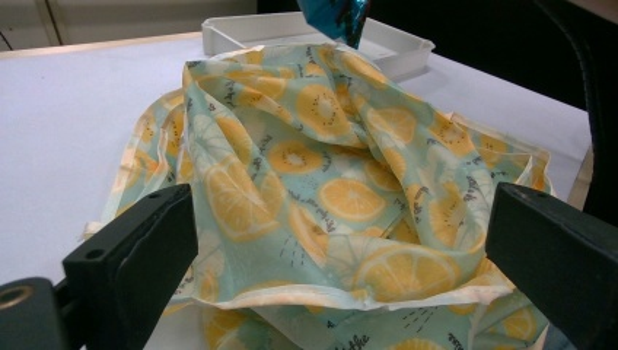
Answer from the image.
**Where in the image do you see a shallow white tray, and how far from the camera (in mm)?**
(248, 28), 478 mm

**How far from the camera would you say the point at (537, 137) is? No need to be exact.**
407 mm

